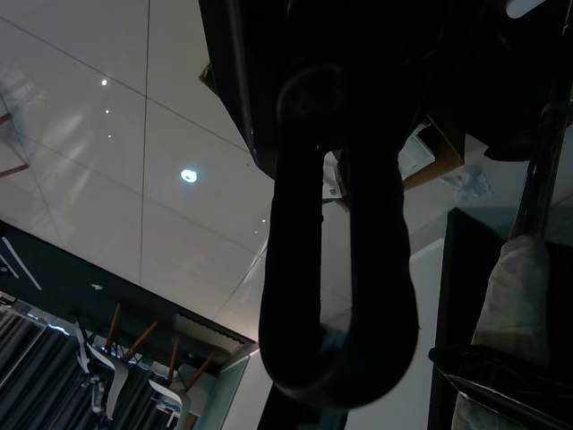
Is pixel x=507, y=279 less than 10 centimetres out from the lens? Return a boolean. False
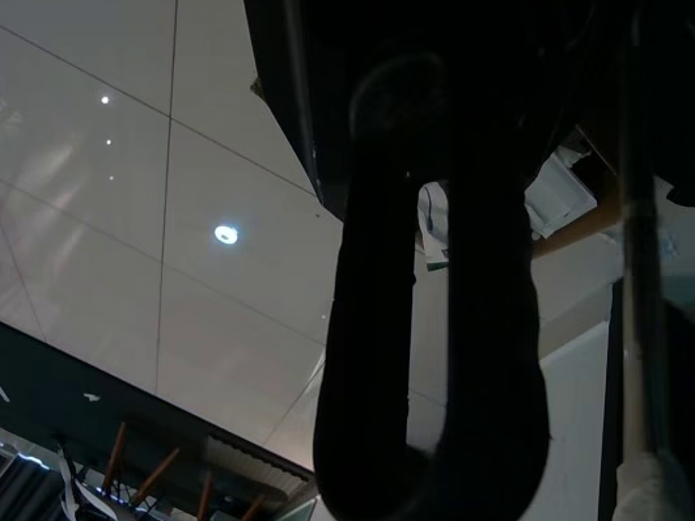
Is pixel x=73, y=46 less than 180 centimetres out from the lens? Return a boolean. True
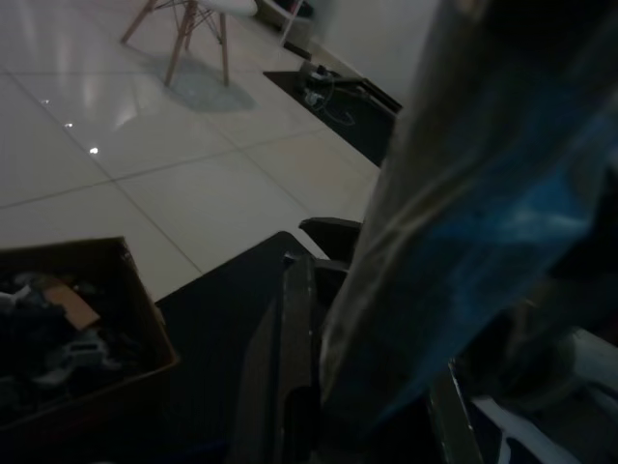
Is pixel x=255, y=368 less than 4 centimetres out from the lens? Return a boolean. False
